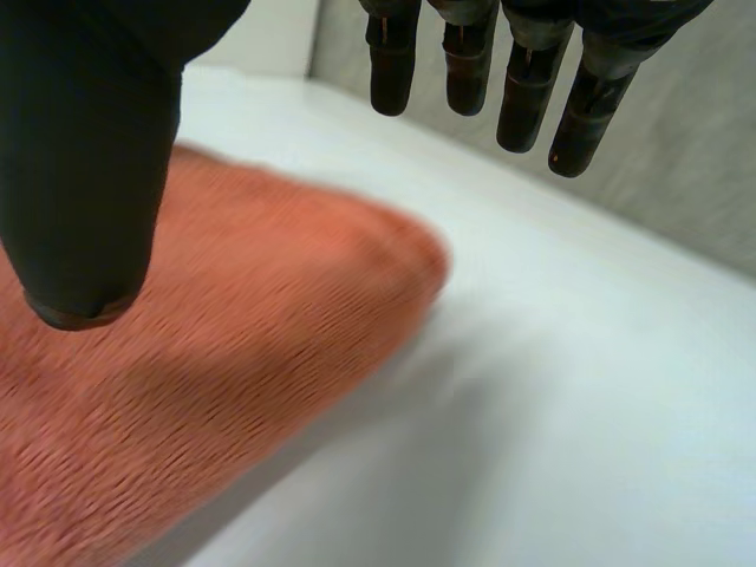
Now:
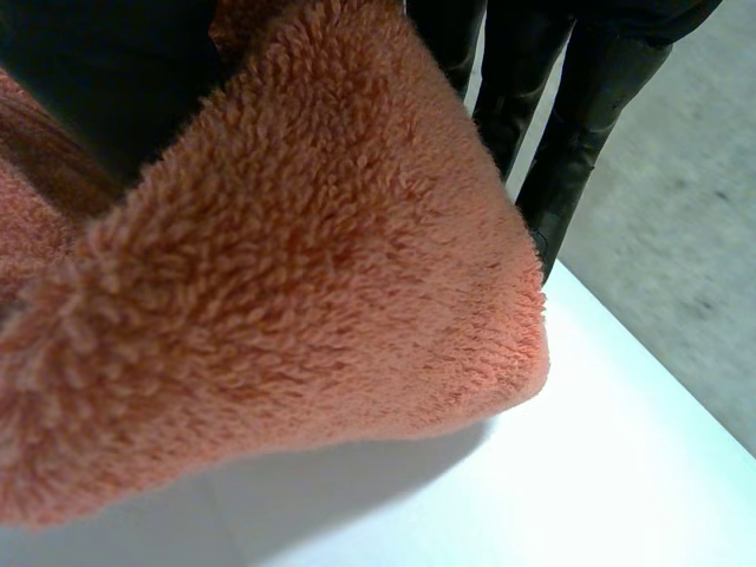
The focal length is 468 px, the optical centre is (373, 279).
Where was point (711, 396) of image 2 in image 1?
out of view
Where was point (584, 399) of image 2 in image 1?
out of view
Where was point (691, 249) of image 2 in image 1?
out of view
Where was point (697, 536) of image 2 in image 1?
out of view
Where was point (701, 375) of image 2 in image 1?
out of view
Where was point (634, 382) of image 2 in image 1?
out of view
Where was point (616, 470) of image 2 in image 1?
out of view
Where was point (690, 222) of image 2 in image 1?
out of view
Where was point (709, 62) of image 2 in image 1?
out of view
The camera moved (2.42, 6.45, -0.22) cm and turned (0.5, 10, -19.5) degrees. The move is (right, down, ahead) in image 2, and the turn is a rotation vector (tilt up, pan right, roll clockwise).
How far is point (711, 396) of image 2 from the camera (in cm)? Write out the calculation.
Match in image 1: out of view, so can't triangulate
Depth by eye ≈ 49.9 cm
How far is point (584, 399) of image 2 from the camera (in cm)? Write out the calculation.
Match in image 1: out of view, so can't triangulate
Depth by eye ≈ 30.1 cm
